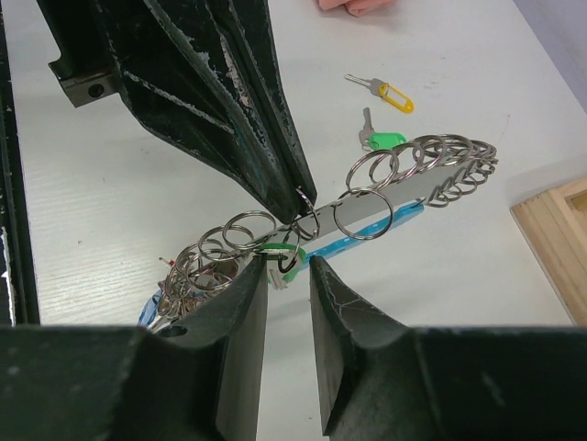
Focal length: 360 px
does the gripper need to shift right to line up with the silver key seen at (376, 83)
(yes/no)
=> Yes.
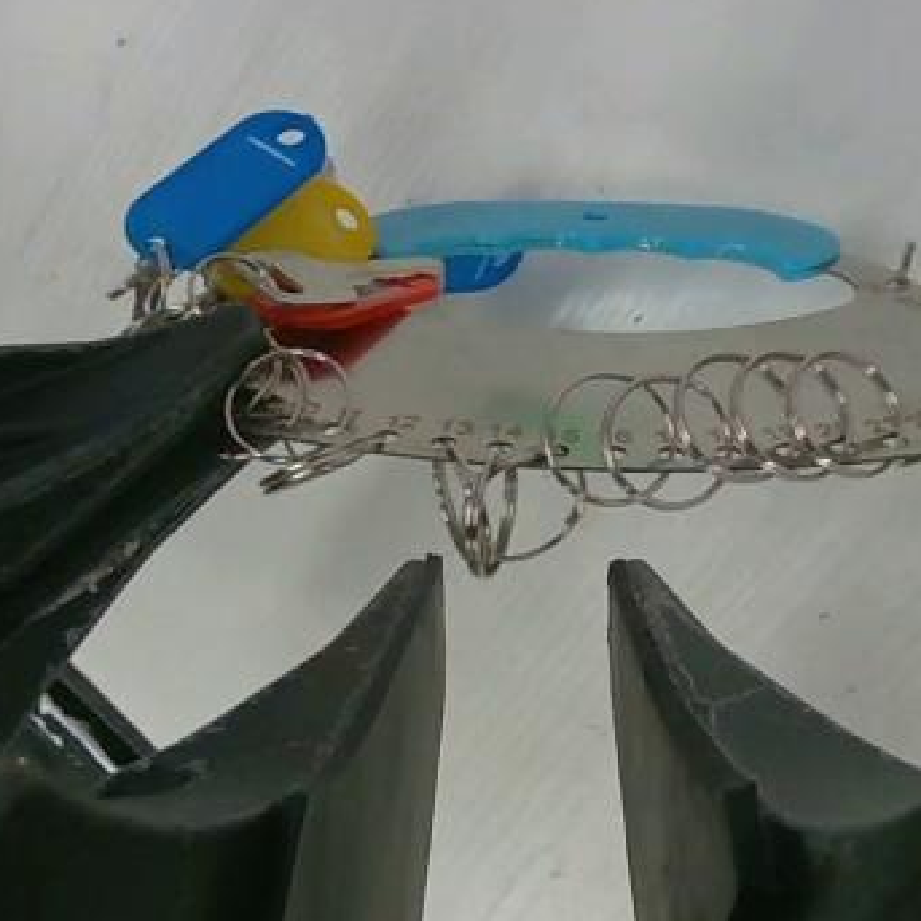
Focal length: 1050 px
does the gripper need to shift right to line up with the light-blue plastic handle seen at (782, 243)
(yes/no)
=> Yes.
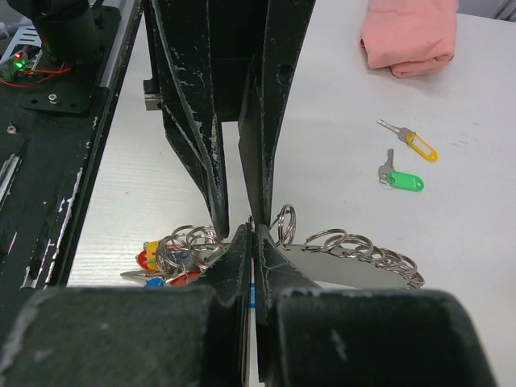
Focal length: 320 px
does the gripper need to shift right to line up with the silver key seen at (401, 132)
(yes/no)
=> Yes.
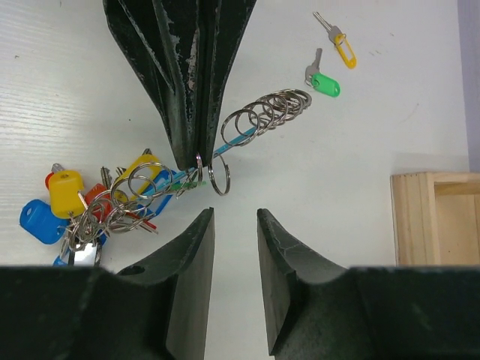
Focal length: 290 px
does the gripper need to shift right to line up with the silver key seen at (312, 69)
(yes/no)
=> Yes.
